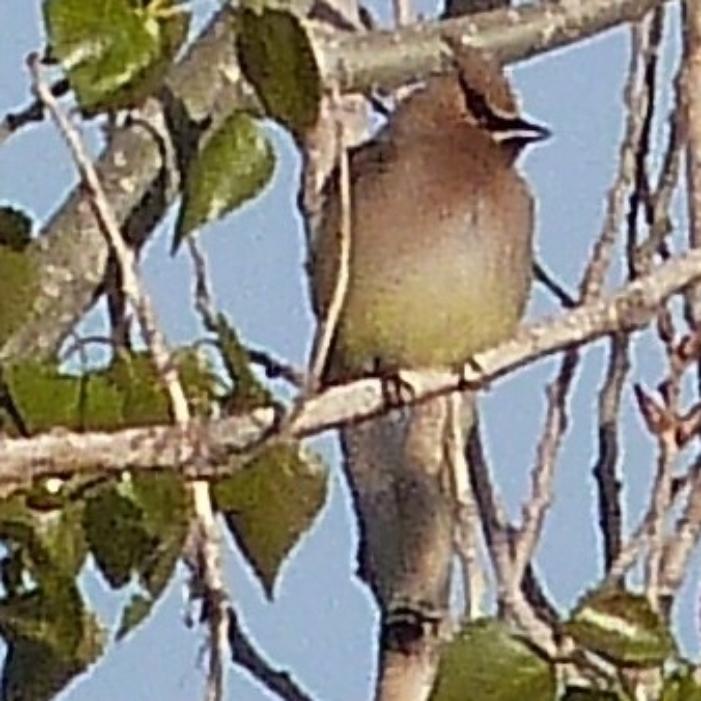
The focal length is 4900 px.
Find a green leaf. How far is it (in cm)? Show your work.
Location: (137, 536)
Edge pixels: (123, 635), (144, 473)
Span in the image = sqrt((144 - 123)**2 + (635 - 473)**2) = 163 px
Actual span ~ 4.7 cm
Depth = focal length * actual span / span in the image = 4900 * 4.7 / 163 = 141.3 cm
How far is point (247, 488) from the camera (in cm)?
144.6
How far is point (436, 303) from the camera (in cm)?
179.9
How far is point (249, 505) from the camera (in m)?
1.450
